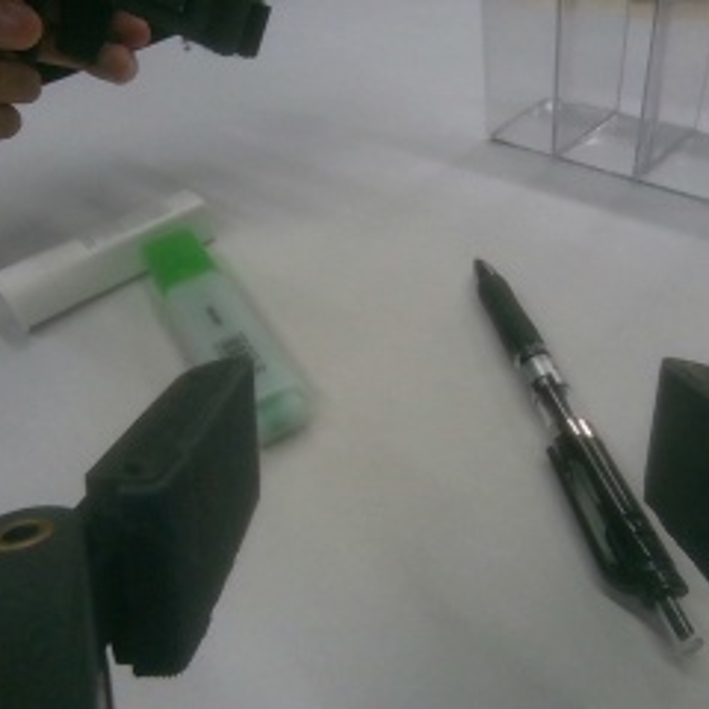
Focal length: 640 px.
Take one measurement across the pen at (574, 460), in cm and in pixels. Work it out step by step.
True size ≈ 1.5 cm
Opposite edges: (556, 472), (605, 443)
Size in pixels = sqrt((605 - 556)^2 + (472 - 443)^2) = 57 px
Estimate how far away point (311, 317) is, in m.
0.24
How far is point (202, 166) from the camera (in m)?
0.35
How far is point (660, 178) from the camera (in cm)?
27.6
